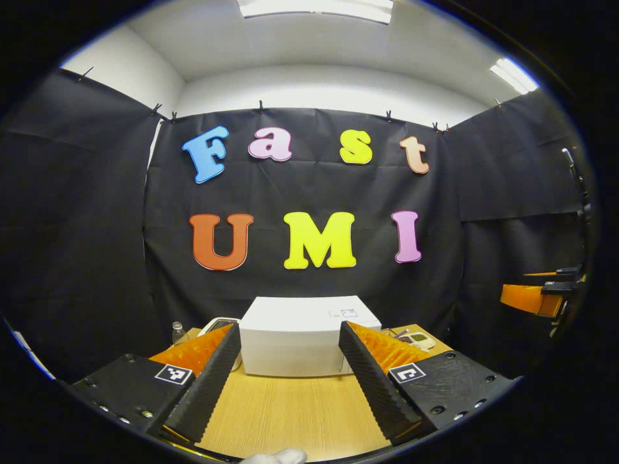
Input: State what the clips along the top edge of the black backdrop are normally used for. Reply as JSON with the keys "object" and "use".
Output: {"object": "clip", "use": "holding fabric or other things in place"}
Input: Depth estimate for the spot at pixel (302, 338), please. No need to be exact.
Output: Close to 461 mm.
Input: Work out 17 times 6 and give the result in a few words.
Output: One hundred and two
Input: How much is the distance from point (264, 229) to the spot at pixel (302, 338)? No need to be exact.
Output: About 583 mm, straight-line.
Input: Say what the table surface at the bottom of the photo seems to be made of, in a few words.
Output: Light-coloured wood
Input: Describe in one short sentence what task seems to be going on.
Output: A gripper seems to be reaching toward or handling a white box on a table.
